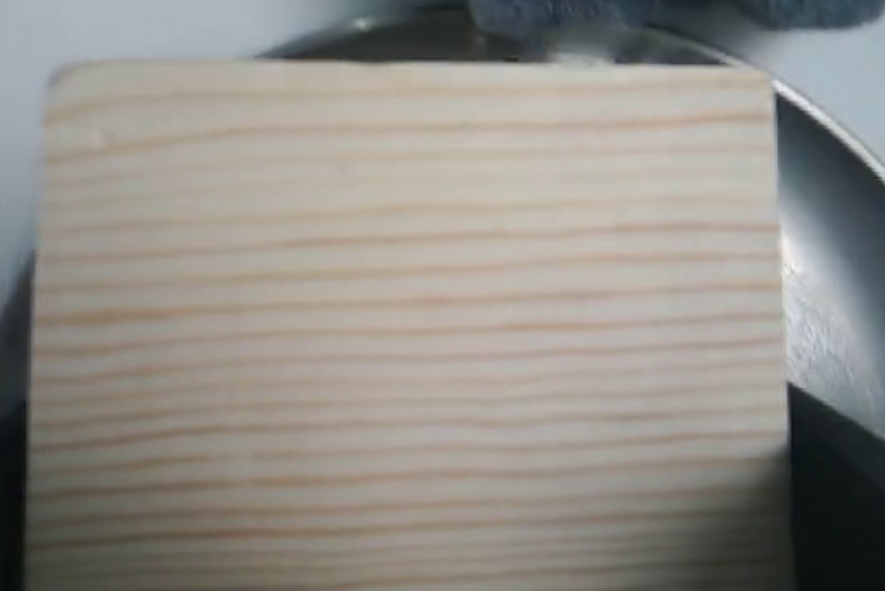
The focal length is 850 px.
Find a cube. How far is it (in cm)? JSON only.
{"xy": [411, 371], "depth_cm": 8.0}
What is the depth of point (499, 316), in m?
0.081
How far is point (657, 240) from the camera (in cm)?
8.3
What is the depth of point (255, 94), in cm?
8.1
